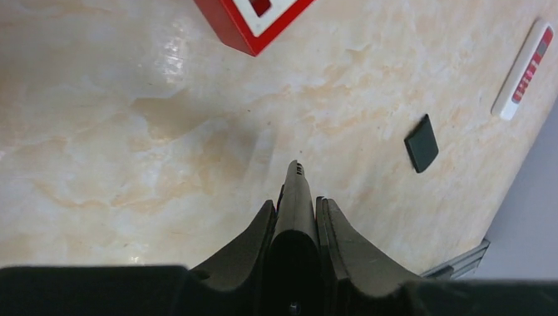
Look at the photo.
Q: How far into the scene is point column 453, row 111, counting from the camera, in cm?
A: It's roughly 41.0 cm from the lens.
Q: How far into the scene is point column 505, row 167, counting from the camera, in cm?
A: It's roughly 65.4 cm from the lens.
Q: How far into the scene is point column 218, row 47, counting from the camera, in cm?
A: It's roughly 19.8 cm from the lens.
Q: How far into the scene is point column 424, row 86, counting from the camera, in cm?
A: It's roughly 34.6 cm from the lens.
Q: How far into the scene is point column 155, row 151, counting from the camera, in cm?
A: It's roughly 20.2 cm from the lens.
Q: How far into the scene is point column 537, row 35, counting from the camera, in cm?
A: It's roughly 44.5 cm from the lens.
